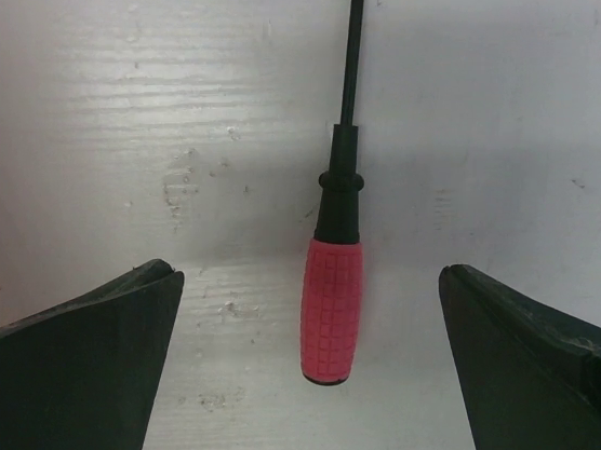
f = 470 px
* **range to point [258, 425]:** 21 centimeters
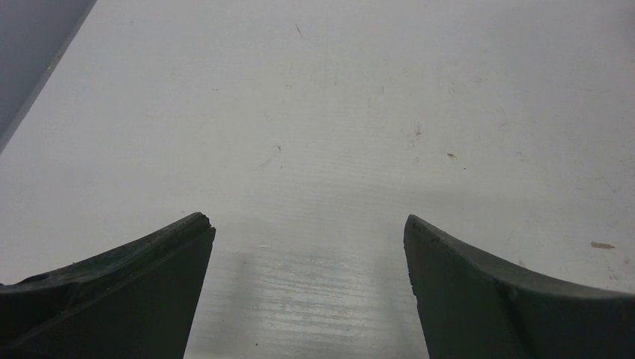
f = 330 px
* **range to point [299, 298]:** 18 centimeters
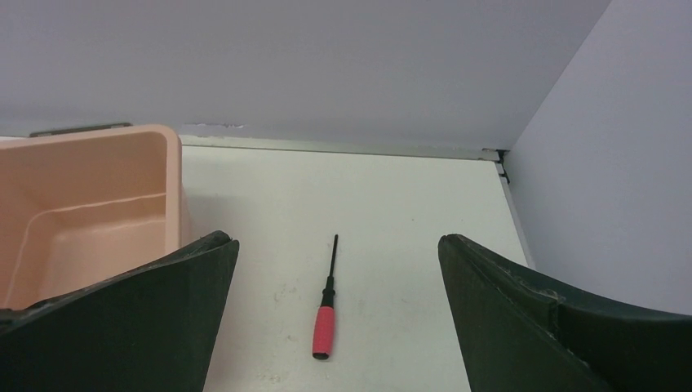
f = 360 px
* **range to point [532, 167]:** 56 centimeters
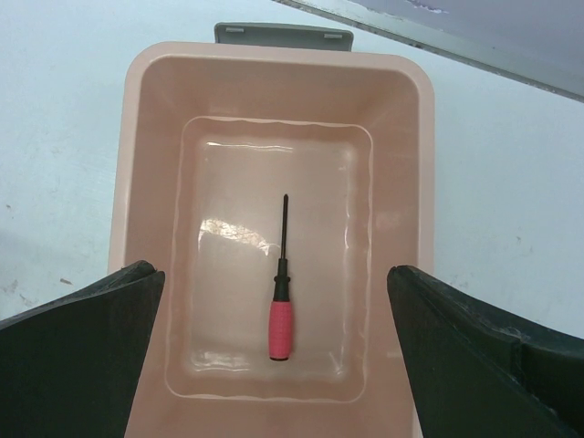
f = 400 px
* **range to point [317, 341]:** 40 centimeters
